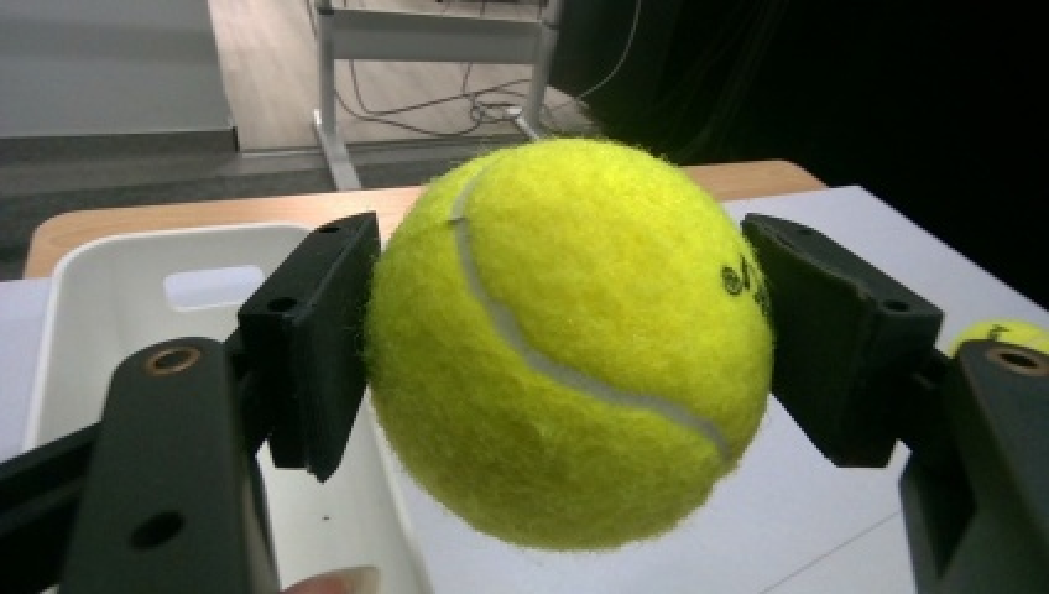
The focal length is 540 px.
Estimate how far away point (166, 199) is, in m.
1.438
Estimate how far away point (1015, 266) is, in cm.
96.1
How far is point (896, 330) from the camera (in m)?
0.072
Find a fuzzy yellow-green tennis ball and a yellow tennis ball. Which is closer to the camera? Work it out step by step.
Fuzzy yellow-green tennis ball: pixel (570, 352), depth ≈ 5.9 cm
Yellow tennis ball: pixel (1035, 332), depth ≈ 36.1 cm
Comparison: 5.9 < 36.1
Closer: fuzzy yellow-green tennis ball
